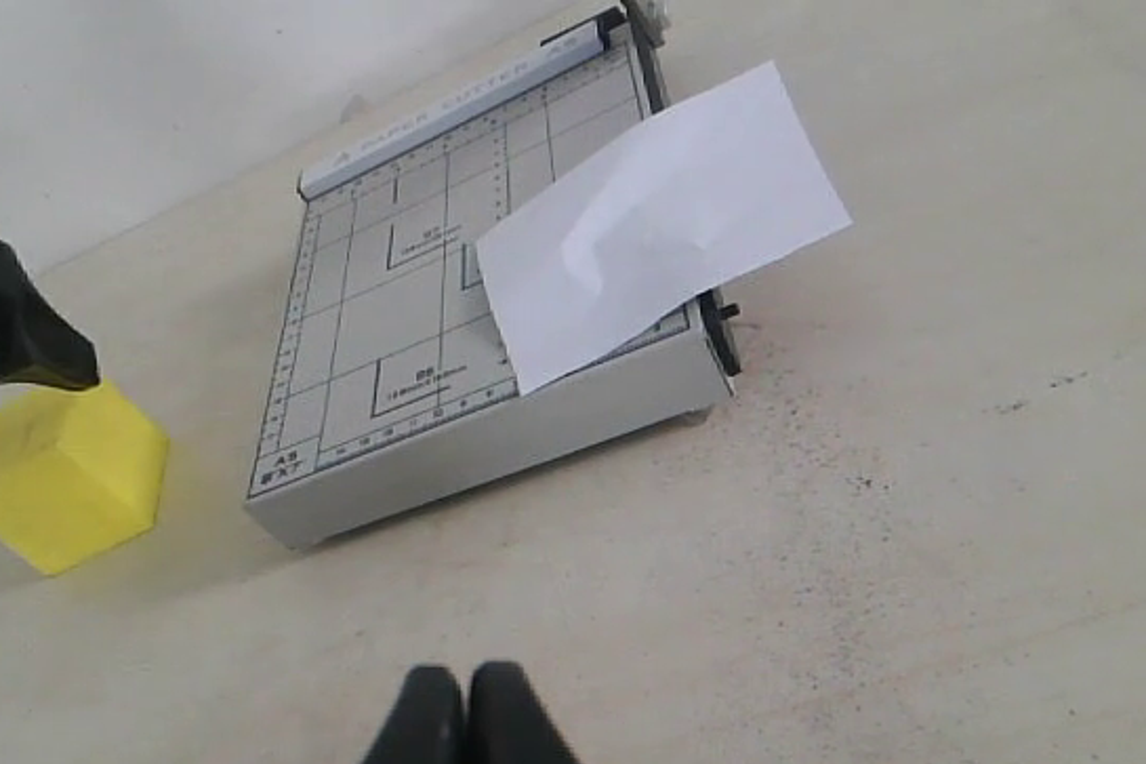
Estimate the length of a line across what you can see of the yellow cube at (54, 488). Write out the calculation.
True span ≈ 8.3 cm
Endpoints: (6, 544), (129, 403)
Apparent span = √((129 − 6)² + (544 − 403)²) = 187 px
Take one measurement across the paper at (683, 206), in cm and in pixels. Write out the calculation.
True span ≈ 11.9 cm
Endpoints: (493, 308), (808, 140)
Apparent span = √((808 − 493)² + (308 − 140)²) = 357 px
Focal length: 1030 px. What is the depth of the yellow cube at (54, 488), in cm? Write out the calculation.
Depth = focal length × true span / apparent span = 1030 × 8.3 / 187 = 45.7 cm
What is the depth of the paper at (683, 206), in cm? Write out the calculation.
Depth = focal length × true span / apparent span = 1030 × 11.9 / 357 = 34.3 cm
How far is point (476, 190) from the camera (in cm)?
44.6
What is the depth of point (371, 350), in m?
0.408
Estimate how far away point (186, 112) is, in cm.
66.3
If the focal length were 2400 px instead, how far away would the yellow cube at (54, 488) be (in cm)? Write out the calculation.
Depth = focal length × true span / apparent span = 2400 × 8.3 / 187 = 106.5 cm
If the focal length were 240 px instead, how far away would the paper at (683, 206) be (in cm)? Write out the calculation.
Depth = focal length × true span / apparent span = 240 × 11.9 / 357 = 8.0 cm
